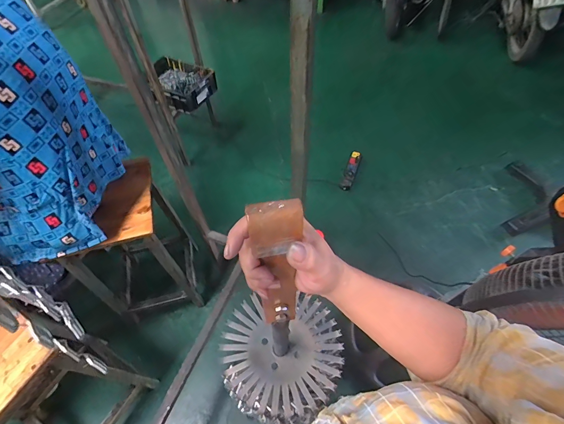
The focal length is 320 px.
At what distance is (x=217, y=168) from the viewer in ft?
6.068

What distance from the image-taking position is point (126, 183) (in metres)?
0.945

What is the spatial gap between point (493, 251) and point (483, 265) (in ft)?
0.322

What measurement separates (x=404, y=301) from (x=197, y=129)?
199.1cm

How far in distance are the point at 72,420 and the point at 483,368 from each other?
1423mm

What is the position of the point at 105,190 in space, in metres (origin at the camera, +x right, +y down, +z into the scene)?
(-0.507, -0.060, 0.904)

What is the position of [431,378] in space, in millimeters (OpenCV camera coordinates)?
(158, 176, 333)

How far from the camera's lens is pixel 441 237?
5.238 ft

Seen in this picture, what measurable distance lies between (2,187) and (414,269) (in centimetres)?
137.2

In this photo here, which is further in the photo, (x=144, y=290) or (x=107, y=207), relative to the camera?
(x=144, y=290)

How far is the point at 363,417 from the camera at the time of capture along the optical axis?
29.2 cm

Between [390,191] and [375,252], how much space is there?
1.473 feet

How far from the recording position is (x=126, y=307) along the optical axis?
124.6 centimetres

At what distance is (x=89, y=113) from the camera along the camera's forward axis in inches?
31.83

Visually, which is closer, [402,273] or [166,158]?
[166,158]

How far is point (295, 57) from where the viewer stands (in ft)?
1.531

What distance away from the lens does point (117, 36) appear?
0.575 metres

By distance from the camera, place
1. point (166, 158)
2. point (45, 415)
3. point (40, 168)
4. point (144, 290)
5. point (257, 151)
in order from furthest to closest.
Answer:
point (257, 151)
point (144, 290)
point (45, 415)
point (166, 158)
point (40, 168)

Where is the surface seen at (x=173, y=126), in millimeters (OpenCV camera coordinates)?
(-548, -432, 1597)

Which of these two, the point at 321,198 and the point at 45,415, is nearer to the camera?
the point at 45,415

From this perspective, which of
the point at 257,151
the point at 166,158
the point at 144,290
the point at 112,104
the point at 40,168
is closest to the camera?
the point at 40,168

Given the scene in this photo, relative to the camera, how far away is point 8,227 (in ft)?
2.583

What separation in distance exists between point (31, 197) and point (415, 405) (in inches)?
32.61
